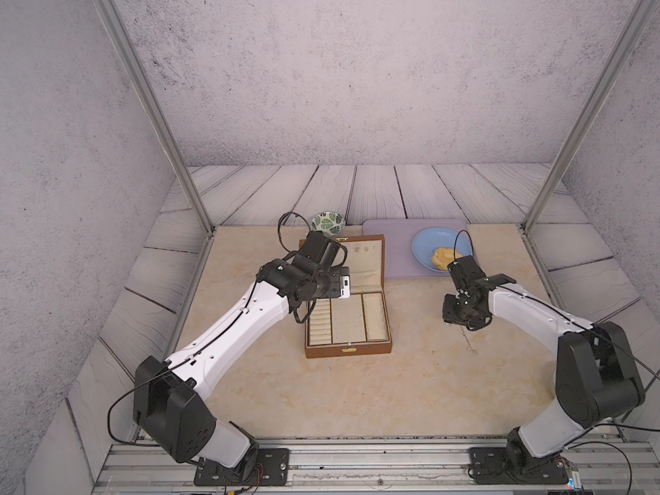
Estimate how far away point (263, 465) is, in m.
0.742
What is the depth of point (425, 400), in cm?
84.2
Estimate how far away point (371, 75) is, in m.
0.878
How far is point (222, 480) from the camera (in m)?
0.727
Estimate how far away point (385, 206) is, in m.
1.205
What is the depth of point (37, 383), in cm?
58.6
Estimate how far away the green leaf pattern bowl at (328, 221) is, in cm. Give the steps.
True size ≈ 11.7 cm
Edges: (313, 215), (343, 227)
Apparent size = √((343 − 313)² + (227 − 215)²) = 32 px
Focal length ≈ 340 px
Depth = focal length × true size ÷ apparent size = 340 × 11.7 ÷ 32 = 124.3 cm
